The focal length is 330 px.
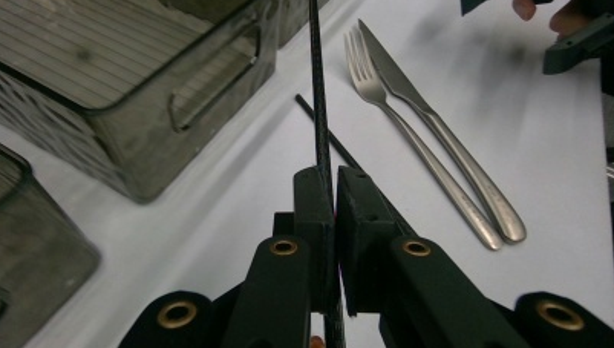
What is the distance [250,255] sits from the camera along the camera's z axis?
185 millimetres

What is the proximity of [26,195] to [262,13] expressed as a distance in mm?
156

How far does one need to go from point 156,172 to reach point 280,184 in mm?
74

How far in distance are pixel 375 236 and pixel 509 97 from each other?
0.921 feet

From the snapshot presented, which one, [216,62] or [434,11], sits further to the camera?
[434,11]

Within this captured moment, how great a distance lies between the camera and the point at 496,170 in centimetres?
24.4

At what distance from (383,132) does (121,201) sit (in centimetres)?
18.1

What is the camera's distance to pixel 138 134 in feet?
0.50

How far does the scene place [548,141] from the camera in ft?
0.88

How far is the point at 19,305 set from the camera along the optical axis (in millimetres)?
131

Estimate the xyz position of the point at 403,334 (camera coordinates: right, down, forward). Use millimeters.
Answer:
(19, 32, 66)

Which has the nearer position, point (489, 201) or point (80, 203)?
point (80, 203)

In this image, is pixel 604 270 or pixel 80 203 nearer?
pixel 80 203

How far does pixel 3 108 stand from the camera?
0.17m

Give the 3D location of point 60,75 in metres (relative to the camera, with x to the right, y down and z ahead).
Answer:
(-0.178, -0.071, 0.234)

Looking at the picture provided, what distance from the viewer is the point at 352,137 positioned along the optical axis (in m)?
0.24

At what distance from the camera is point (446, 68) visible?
0.991 ft
